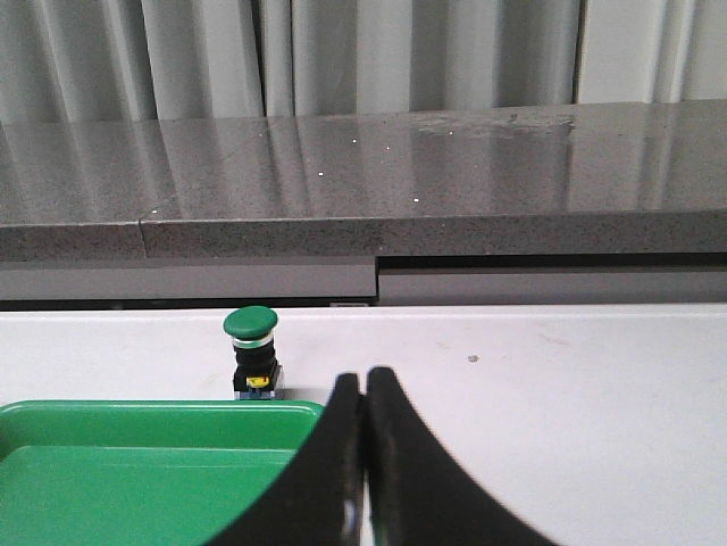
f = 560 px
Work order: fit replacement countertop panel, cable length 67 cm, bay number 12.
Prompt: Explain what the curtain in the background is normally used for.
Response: A curtain is normally used to cover a window and block light or give privacy.

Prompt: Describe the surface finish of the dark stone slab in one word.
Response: Glossy

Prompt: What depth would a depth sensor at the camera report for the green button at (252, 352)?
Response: 15.5 inches

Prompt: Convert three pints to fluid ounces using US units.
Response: Three US pints equal 48 US fluid ounces.

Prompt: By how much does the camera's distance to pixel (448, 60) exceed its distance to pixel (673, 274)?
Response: 17.5 inches

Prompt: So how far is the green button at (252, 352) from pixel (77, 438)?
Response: 5.4 inches

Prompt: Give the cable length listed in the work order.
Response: 67 cm

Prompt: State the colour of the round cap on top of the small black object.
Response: The round cap is green.

